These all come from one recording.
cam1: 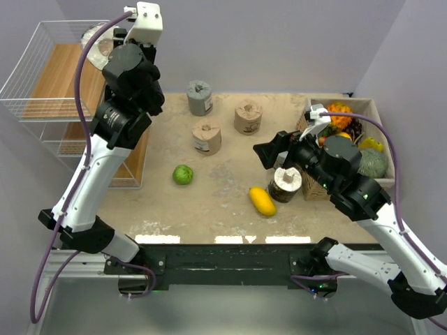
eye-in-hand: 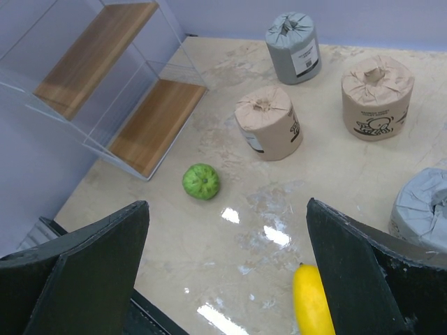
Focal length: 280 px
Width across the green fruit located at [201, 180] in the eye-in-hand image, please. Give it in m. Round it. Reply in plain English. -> Something like 0.07 m.
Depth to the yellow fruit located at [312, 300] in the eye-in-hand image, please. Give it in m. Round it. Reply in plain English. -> Its depth is about 0.38 m.
